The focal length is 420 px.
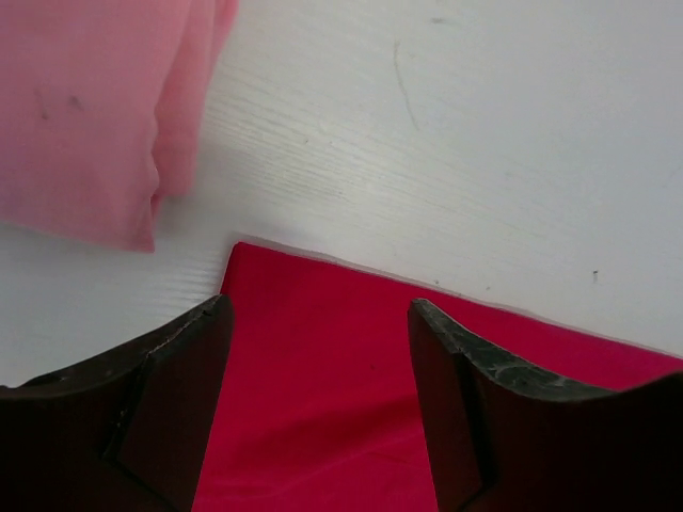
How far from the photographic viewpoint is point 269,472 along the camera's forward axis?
227 mm

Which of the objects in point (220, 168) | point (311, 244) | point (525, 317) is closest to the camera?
point (220, 168)

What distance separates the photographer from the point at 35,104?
126mm

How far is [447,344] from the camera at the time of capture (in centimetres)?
9.9

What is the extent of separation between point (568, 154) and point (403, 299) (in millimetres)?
127

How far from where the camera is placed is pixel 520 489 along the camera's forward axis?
66mm

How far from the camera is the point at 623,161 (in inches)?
10.07

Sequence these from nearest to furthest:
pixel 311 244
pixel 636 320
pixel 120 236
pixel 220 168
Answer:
pixel 120 236
pixel 220 168
pixel 311 244
pixel 636 320

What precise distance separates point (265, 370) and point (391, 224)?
9.6 cm

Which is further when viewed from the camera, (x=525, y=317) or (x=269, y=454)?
(x=525, y=317)

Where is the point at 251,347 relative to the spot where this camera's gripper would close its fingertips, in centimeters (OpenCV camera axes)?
(-3.4, 2.5, 5.2)

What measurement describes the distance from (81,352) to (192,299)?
0.166ft

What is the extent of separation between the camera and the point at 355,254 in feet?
0.687

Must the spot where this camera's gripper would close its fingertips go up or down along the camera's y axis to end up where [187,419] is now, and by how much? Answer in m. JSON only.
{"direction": "down", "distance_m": 0.025}

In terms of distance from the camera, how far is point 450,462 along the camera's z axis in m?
0.096

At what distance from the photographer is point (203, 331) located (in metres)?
0.119

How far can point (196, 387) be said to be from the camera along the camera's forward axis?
0.376 ft

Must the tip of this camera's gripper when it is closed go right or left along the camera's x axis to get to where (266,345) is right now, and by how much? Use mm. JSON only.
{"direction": "left", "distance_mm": 27}

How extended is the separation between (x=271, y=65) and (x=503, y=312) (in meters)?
0.191

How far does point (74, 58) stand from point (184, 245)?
0.079m

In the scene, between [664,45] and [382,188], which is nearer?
[382,188]

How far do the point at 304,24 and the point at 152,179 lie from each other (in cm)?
9.0

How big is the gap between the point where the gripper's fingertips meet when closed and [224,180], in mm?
70

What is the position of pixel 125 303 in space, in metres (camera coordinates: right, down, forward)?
(-0.089, 0.019, 0.177)

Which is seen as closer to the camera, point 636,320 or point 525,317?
point 525,317

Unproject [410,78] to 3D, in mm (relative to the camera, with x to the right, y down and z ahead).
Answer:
(35, -84, 192)

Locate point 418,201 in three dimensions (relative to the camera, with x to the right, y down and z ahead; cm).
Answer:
(4.3, -3.0, 21.3)
